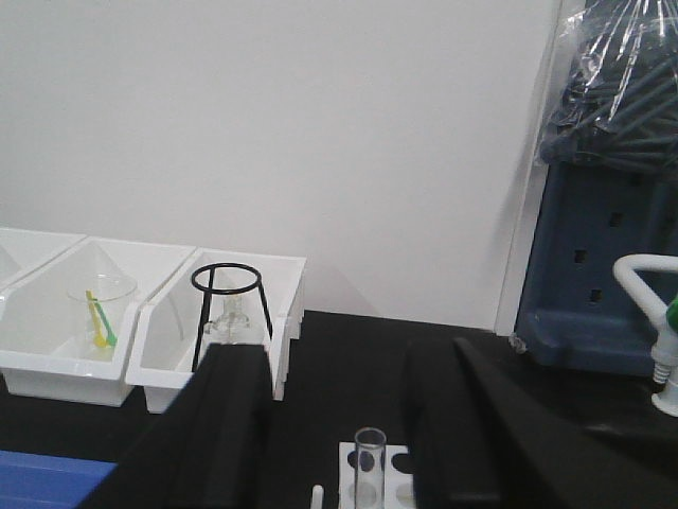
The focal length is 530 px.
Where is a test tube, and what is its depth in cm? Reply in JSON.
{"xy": [371, 439], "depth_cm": 31.3}
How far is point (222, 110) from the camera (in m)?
0.727
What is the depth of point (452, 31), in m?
0.665
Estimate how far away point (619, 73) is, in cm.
59.3
